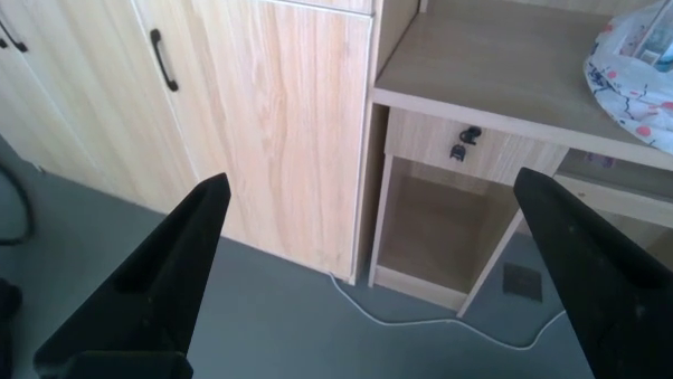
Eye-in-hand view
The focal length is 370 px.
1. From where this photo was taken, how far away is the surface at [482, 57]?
67.1 centimetres
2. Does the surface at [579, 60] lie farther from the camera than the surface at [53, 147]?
no
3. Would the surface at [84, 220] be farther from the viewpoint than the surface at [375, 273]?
yes
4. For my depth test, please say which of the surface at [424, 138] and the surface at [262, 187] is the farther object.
the surface at [262, 187]
